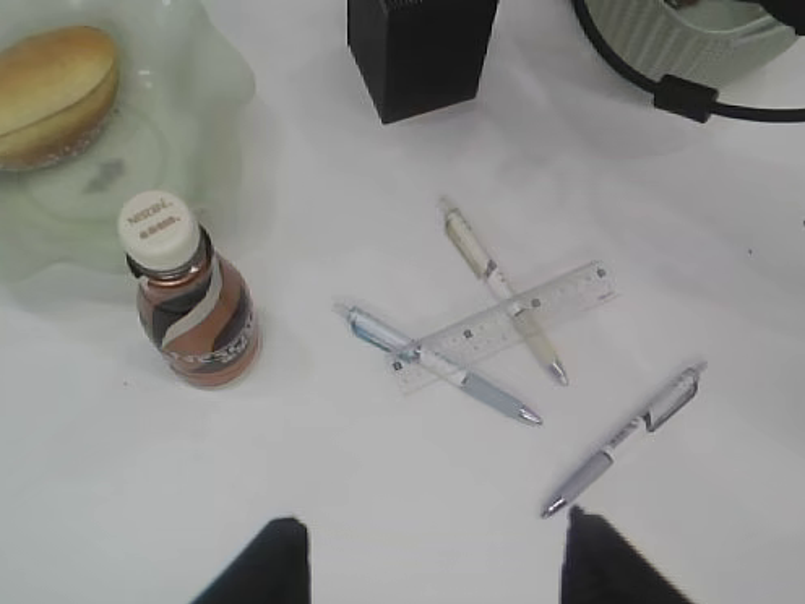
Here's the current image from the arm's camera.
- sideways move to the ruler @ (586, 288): 10 centimeters to the right
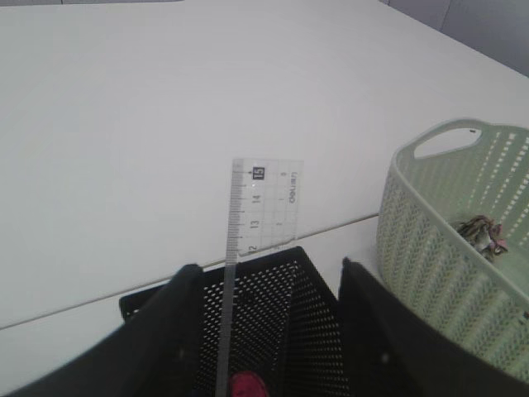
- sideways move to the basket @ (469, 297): 10 centimeters to the right
